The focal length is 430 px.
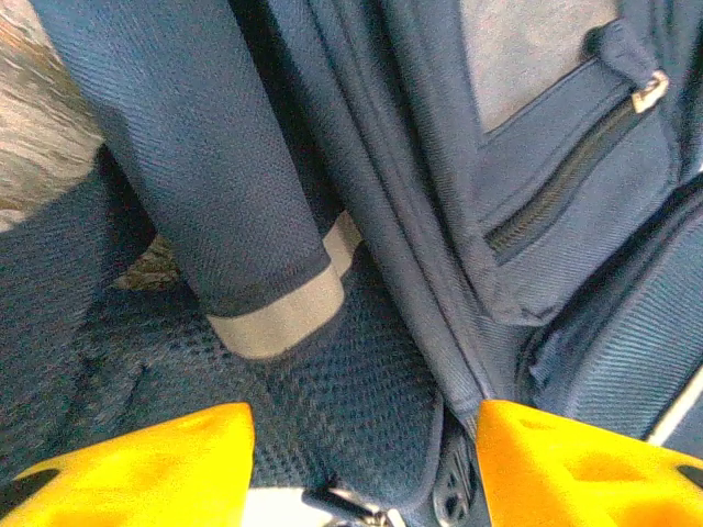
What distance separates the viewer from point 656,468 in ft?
0.20

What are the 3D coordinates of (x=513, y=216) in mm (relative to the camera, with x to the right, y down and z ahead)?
(48, -14, 126)

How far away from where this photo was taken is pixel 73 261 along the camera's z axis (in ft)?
0.28

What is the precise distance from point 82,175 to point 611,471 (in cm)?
12.8

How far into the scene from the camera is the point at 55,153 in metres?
0.10

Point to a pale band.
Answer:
(275, 318)

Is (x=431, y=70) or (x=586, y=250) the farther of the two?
(x=586, y=250)

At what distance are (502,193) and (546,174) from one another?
0.071ft

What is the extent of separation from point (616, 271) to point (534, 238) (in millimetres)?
59

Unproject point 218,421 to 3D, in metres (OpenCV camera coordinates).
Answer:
(-0.025, 0.030, 0.081)

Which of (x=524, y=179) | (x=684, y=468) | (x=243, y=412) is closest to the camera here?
(x=684, y=468)

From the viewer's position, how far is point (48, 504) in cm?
5.8

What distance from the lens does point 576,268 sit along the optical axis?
0.14 meters

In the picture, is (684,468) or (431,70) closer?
(684,468)

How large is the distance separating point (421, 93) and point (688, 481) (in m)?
0.09

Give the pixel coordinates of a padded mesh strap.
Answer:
[352,395]

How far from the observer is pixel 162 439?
0.242ft

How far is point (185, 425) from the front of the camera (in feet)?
0.26

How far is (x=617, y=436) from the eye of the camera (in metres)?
0.07
